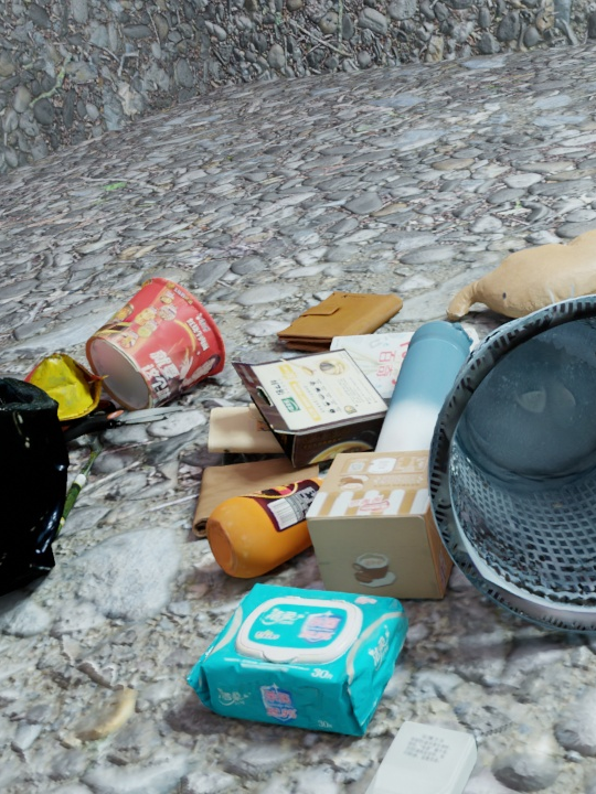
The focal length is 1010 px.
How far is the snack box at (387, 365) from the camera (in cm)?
104.3
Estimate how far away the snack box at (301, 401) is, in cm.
97.2
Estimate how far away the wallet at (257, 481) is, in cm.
92.9
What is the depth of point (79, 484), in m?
1.020
